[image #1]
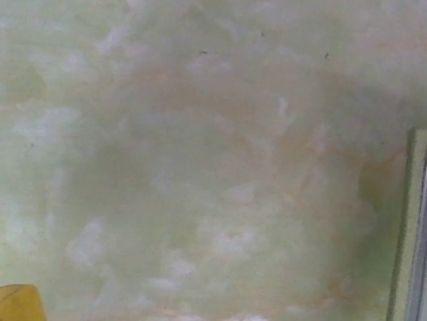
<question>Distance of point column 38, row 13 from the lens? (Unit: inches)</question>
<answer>about 6.1 in</answer>
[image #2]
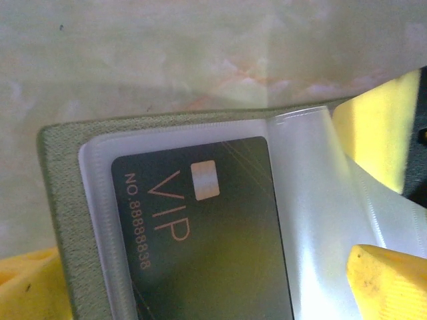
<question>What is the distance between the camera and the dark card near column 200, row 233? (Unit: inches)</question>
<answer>about 3.3 in</answer>
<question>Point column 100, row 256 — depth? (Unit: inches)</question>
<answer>about 2.8 in</answer>
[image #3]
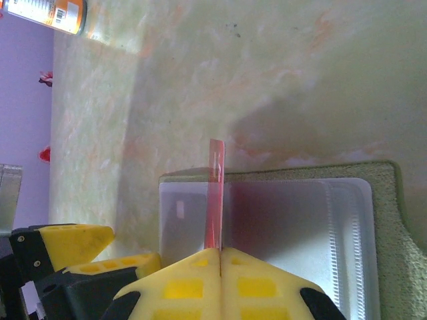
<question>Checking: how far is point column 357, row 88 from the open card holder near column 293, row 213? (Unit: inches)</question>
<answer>about 2.2 in</answer>
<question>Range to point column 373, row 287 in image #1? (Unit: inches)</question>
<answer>about 7.5 in</answer>
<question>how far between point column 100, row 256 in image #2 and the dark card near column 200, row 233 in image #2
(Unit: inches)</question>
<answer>about 1.2 in</answer>
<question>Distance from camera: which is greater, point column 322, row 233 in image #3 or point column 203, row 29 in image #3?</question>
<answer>point column 203, row 29 in image #3</answer>
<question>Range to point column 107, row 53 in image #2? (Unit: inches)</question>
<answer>about 4.0 in</answer>
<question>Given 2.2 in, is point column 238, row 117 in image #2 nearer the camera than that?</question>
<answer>no</answer>
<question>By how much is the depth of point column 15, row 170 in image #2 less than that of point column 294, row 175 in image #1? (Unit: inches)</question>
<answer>3.3 in</answer>
